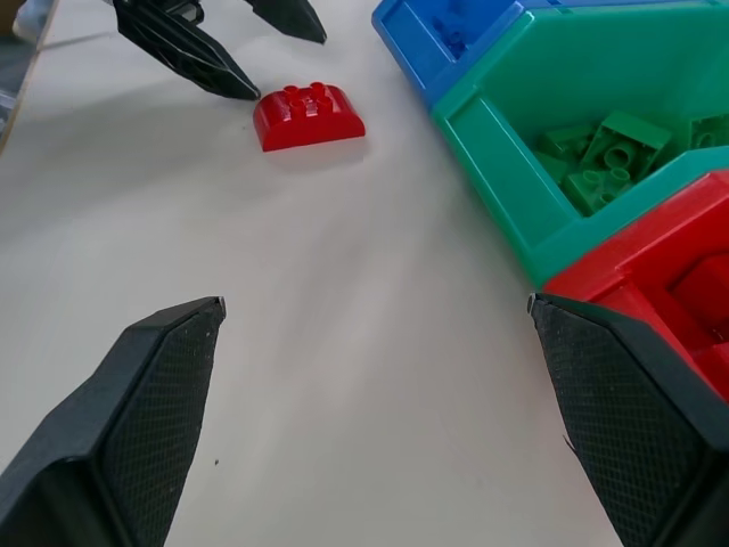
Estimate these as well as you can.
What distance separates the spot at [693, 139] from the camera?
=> 24.0 centimeters
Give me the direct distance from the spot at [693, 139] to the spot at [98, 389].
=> 29.5 centimeters
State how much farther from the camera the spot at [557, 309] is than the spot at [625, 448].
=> 2.3 centimeters
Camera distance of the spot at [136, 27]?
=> 24.6 centimeters
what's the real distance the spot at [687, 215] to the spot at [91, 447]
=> 16.9 centimeters
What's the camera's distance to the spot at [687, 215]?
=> 14.3 centimeters
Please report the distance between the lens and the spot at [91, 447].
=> 5.4 centimeters
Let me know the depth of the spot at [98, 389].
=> 6.2 centimeters
